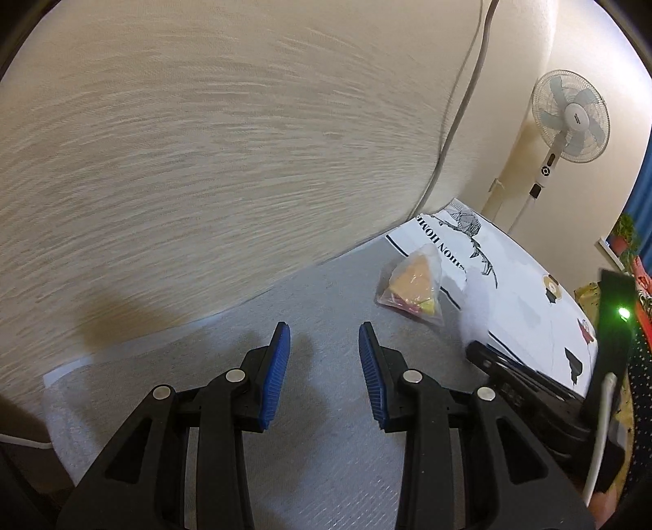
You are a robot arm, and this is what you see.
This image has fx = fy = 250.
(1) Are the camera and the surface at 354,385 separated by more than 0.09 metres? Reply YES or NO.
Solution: YES
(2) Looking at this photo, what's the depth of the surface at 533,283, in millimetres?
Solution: ~349 millimetres
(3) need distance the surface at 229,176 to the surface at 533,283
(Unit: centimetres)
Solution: ~50.0 centimetres
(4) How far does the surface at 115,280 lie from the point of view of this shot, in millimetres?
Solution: ~92 millimetres
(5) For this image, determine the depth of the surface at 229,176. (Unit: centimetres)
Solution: ~11.0 centimetres
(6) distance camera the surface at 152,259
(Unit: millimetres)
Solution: ~104 millimetres
